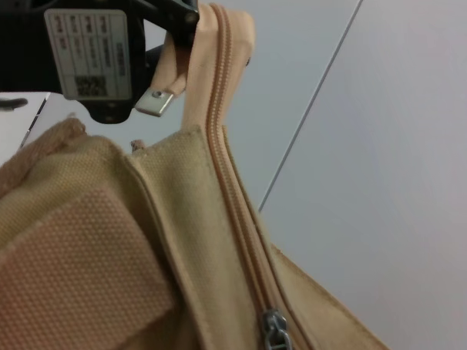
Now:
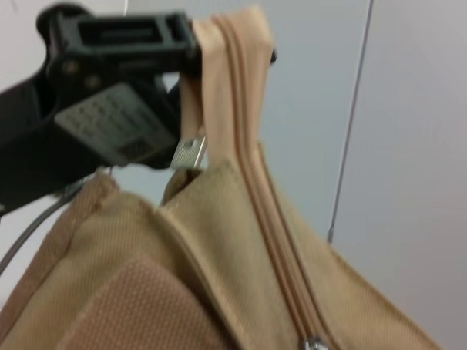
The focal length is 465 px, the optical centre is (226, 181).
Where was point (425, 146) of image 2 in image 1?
[345, 207]
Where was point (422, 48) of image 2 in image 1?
[364, 125]
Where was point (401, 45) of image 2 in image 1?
[347, 117]
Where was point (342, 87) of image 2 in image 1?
[288, 137]
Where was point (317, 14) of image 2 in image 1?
[284, 70]
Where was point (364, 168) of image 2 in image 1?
[288, 213]
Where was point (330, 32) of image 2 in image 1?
[290, 89]
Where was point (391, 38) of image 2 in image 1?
[340, 109]
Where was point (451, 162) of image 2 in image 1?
[363, 226]
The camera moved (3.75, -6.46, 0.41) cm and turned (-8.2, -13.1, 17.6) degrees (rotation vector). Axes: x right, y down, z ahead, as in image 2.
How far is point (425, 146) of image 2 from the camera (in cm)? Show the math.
In image 1: (345, 207)
Lens distortion: small
Corrected for the turn = (345, 207) rotated by (8.2, 13.1, -17.6) degrees = (459, 82)
Shift in y = 82 - 146 = -64 px
Pixels from centre = 82 - 181 = -99 px
Depth = (focal length · move down - pixels from centre · move ahead) / shift = (465 · (-6.46) - (-99) · 0.41) / (-64) = (-3003.9 - (-40.59)) / (-64) = -2963.31 / (-64) = 46.3 cm
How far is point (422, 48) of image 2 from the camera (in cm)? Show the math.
In image 1: (364, 125)
Lens distortion: small
Corrected for the turn = (364, 125) rotated by (8.2, 13.1, -17.6) degrees = (458, -15)
Shift in y = -15 - 48 = -63 px
Pixels from centre = -15 - 181 = -196 px
Depth = (focal length · move down - pixels from centre · move ahead) / shift = (465 · (-6.46) - (-196) · 0.41) / (-63) = (-3003.9 - (-80.36)) / (-63) = -2923.54 / (-63) = 46.4 cm
